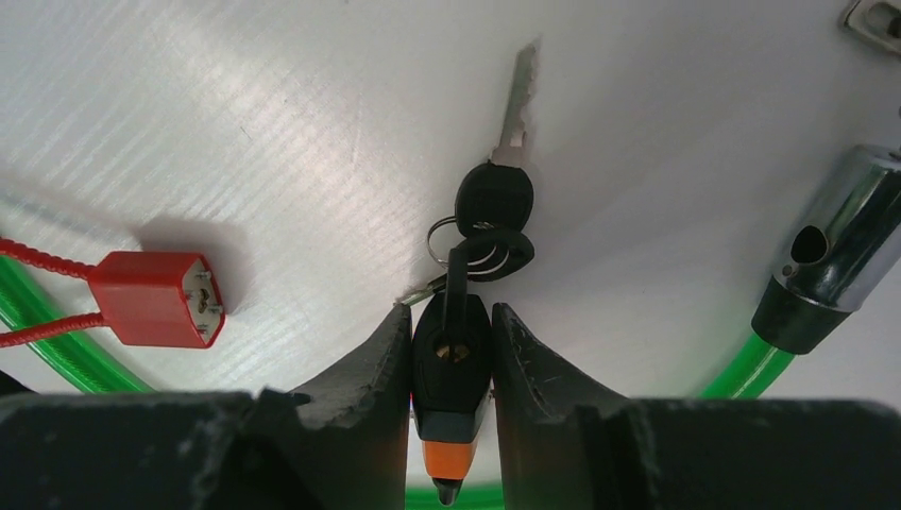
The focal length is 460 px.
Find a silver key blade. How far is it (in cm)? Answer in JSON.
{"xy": [508, 156], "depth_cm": 12.9}
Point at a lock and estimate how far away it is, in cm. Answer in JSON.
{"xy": [839, 255], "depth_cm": 11.7}
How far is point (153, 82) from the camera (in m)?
0.13
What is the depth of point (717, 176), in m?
0.13
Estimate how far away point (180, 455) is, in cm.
3.2
